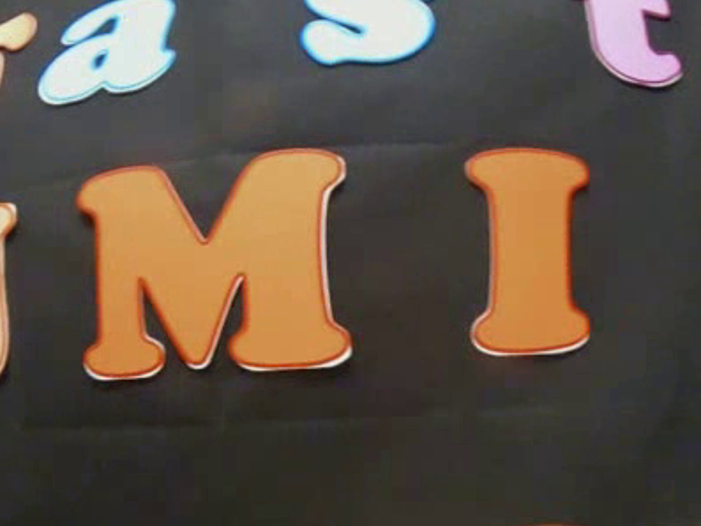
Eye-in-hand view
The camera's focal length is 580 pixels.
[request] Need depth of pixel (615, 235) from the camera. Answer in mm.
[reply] 685 mm.
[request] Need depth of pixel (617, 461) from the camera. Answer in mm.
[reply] 637 mm.
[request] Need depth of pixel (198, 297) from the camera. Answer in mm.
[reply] 675 mm.
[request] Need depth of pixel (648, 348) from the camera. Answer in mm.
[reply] 660 mm.
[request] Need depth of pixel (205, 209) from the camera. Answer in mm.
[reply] 692 mm.
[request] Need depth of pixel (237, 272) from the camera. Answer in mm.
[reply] 680 mm.
